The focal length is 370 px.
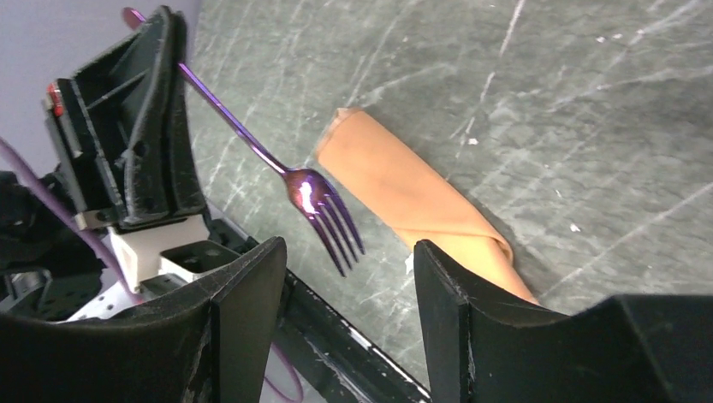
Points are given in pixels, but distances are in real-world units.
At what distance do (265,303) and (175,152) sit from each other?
0.531 feet

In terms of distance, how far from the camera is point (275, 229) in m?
0.53

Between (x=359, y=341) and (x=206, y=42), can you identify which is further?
(x=206, y=42)

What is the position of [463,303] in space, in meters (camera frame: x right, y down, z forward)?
(0.023, 0.022, 0.079)

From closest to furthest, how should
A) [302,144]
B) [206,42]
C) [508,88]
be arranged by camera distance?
[508,88]
[302,144]
[206,42]

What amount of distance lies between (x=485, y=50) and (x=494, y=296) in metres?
0.30

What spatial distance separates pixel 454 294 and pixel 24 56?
65.7 centimetres

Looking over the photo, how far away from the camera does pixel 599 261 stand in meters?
0.29

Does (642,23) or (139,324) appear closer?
(139,324)

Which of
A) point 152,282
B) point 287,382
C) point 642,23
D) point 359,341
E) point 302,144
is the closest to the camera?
point 152,282

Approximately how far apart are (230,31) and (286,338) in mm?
457

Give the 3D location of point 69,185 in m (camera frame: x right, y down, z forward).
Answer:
(-0.175, -0.010, 0.228)

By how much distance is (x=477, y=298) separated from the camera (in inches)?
3.18

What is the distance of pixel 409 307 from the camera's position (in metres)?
0.40

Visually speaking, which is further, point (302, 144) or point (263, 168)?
point (263, 168)

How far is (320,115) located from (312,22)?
112 millimetres

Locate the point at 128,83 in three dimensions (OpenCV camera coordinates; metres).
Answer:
(-0.135, -0.070, 0.221)

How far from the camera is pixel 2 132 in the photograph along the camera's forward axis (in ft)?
1.70

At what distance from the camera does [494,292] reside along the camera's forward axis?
0.09 meters

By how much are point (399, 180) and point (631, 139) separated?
0.19 meters

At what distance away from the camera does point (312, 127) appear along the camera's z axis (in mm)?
465

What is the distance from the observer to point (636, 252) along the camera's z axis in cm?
27.0

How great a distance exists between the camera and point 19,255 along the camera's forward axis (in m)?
0.26
